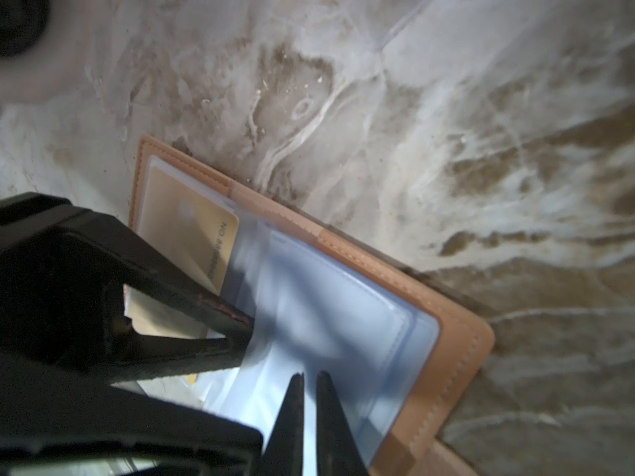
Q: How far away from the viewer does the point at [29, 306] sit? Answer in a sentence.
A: Along the camera's viewing axis, the point at [29, 306] is 0.081m out.
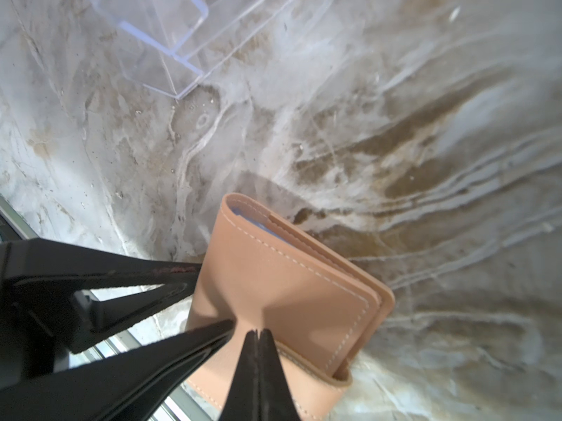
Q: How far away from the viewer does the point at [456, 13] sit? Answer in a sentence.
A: Along the camera's viewing axis, the point at [456, 13] is 0.071m out.
